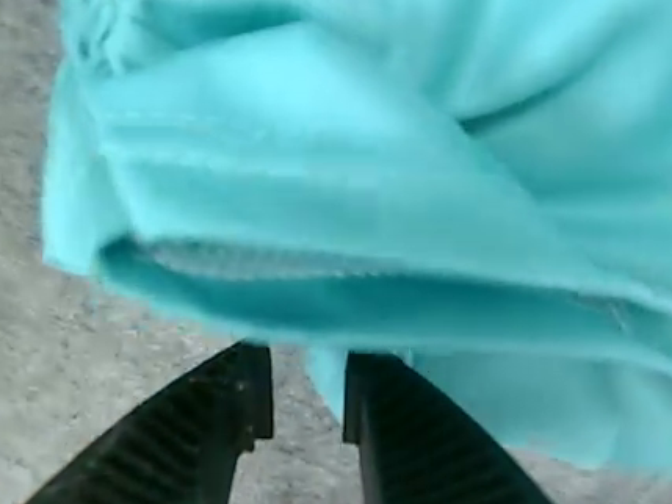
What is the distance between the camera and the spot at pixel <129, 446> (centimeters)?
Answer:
10.1 cm
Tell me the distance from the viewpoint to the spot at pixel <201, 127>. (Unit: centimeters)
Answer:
10.1 cm
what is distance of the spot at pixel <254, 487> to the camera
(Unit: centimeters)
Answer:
18.0 cm
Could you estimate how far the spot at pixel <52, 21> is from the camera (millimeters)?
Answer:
123 mm
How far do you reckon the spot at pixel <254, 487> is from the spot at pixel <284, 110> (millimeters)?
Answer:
114 mm
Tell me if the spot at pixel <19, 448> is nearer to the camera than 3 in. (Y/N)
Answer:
N
